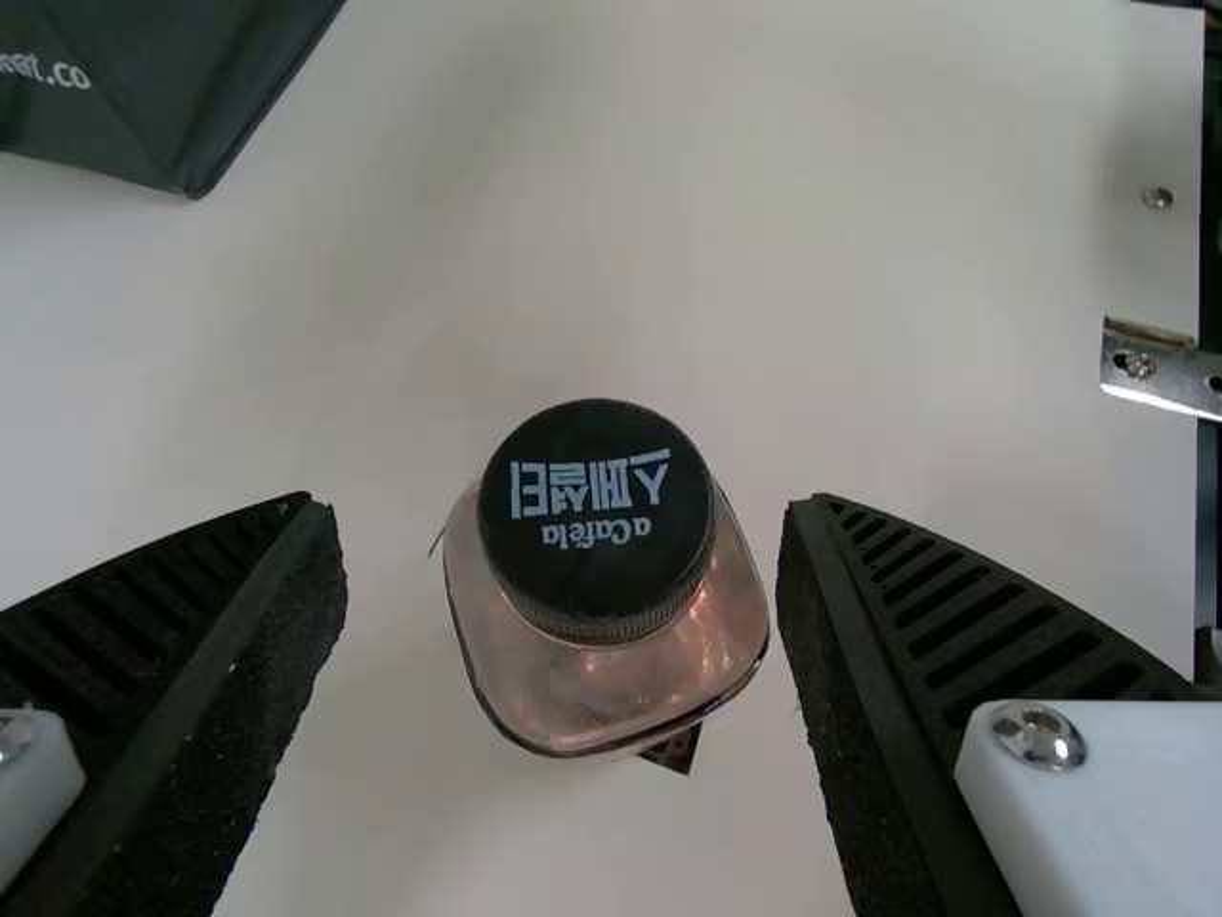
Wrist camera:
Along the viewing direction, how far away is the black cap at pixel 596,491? 12.1 centimeters.
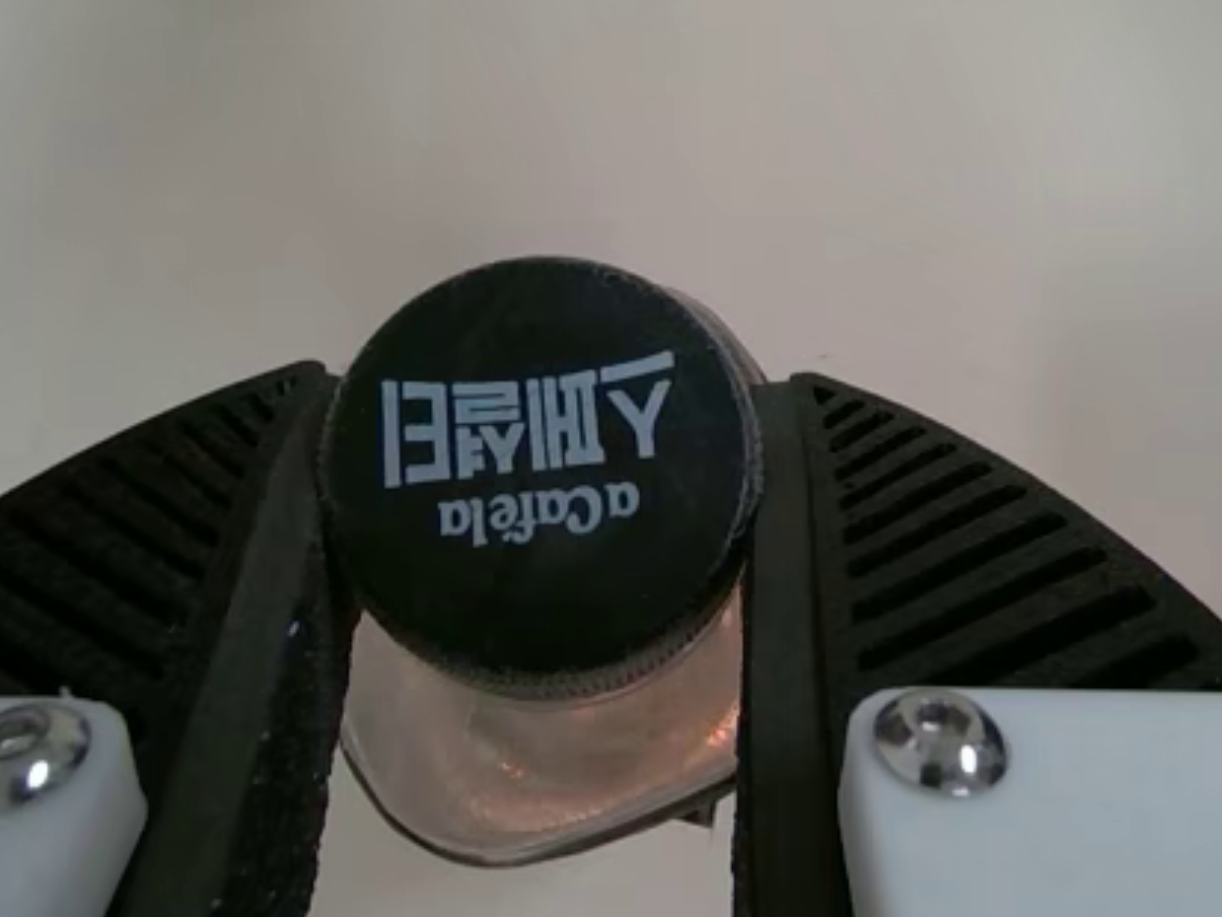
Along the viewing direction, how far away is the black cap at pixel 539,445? 10.4 centimeters.
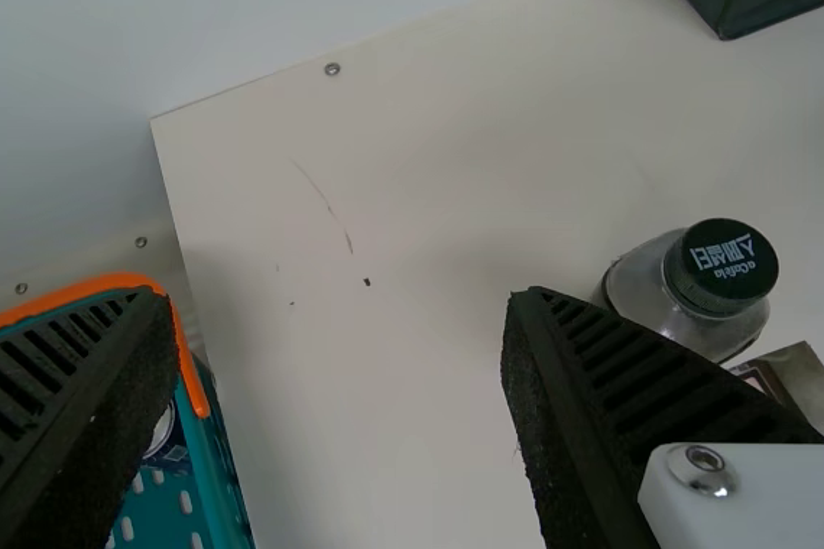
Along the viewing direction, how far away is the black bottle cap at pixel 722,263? 23.0 centimeters.
